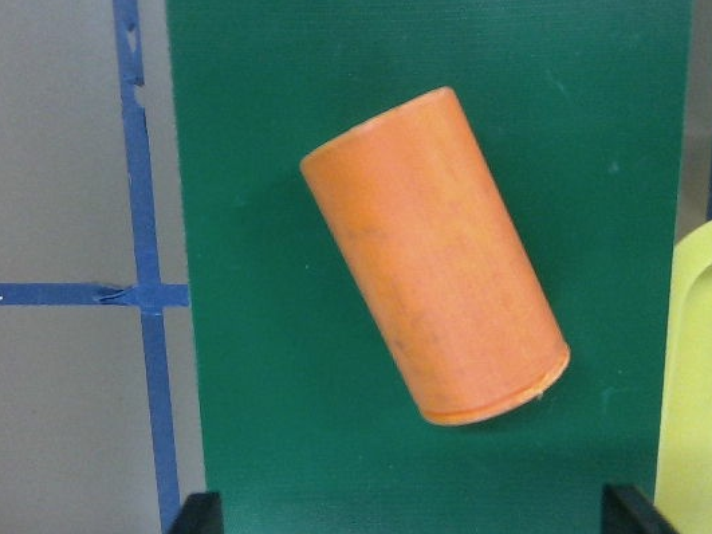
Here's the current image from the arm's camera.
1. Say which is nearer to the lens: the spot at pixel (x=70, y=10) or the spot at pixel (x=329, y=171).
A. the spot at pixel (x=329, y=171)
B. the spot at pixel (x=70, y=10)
A.
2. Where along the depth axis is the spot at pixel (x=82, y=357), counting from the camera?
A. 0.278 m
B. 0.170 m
A.
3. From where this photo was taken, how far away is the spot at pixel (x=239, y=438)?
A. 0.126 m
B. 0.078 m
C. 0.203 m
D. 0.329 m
C.
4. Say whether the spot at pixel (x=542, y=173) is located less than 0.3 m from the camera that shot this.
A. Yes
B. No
A.
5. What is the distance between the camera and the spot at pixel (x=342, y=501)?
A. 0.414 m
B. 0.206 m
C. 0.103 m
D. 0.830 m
B.
